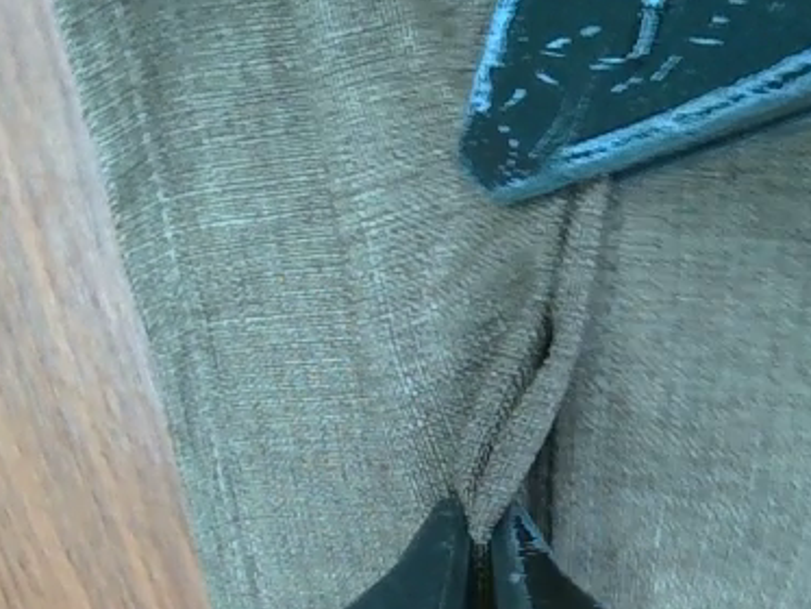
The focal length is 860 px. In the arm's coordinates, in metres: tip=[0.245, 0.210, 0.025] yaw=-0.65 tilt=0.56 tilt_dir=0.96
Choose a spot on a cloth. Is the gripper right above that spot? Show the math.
Cloth: at (755, 327)
Going straight down, the gripper lands at: (482, 498)
Offset right in the image ≈ 0.045 m
Offset up in the image ≈ 0.033 m
Image right, in the arm's axes = (cos(yaw), sin(yaw)) = (cos(-0.65), sin(-0.65)) = (0.796, -0.605)
Image up, in the arm's axes = (-sin(yaw), cos(yaw)) = (0.605, 0.796)
Move = offset right × image right + offset up × image up = 0.045 × (0.796, -0.605) + 0.033 × (0.605, 0.796) = (0.056, -0.001) m
Target = tip + move = (0.245, 0.210) + (0.056, -0.001) = (0.301, 0.209) m
Distance to move = √(0.056² + (-0.001)²) = 0.056 m
Lined up (within 0.02 m)? 0.056 ≥ 0.02, so no
